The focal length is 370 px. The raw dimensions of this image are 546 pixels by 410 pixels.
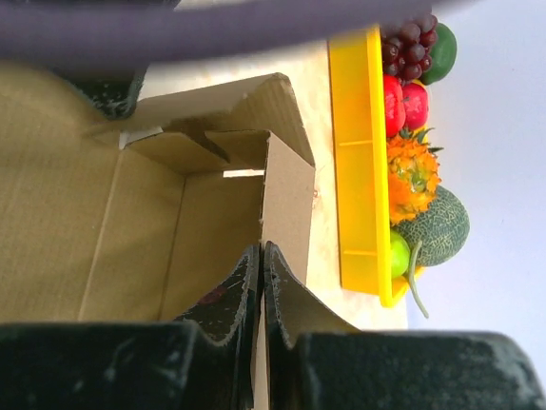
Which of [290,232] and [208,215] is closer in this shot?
[290,232]

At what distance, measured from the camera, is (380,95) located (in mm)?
390

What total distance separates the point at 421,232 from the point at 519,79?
271 millimetres

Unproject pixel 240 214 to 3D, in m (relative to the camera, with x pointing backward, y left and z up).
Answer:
(-0.203, 0.018, -0.005)

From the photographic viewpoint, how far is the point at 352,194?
42.3 centimetres

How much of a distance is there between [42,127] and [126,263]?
0.08 meters

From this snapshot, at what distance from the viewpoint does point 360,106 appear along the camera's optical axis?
15.96 inches

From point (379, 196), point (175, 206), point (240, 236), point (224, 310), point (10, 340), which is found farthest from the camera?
point (379, 196)

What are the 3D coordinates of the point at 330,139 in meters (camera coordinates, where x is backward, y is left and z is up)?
(-0.431, -0.066, 0.076)

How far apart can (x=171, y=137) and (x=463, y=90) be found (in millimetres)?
534

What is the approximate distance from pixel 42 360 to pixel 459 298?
0.74 metres

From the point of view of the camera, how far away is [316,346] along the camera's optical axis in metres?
0.03

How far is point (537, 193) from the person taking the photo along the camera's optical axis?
1.818 ft

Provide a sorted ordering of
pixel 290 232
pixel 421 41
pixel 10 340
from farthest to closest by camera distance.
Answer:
1. pixel 421 41
2. pixel 290 232
3. pixel 10 340

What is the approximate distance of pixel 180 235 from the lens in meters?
0.22

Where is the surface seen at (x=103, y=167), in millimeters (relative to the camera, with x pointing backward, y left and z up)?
(-188, 86, 19)

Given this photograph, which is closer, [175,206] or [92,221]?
[92,221]

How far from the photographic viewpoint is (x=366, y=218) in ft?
1.35

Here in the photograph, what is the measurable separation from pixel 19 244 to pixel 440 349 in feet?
0.57

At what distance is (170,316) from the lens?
212 millimetres

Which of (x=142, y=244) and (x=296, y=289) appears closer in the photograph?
(x=296, y=289)

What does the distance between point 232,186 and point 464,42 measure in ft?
1.68

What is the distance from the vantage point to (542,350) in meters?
0.61
